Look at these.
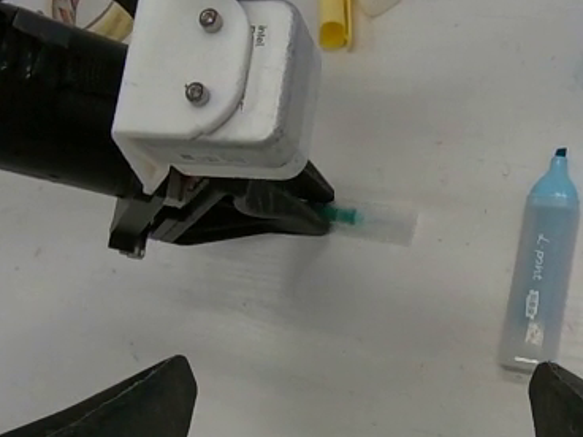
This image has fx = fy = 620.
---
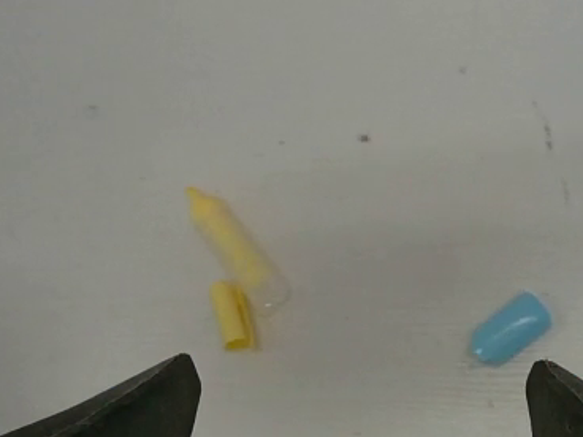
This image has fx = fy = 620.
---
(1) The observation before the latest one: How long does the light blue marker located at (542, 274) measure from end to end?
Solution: My estimate is 0.105 m.
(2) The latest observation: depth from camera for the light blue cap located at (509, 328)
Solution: Roughly 0.334 m from the viewpoint.
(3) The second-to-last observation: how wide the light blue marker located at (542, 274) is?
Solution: The light blue marker located at (542, 274): about 0.025 m.
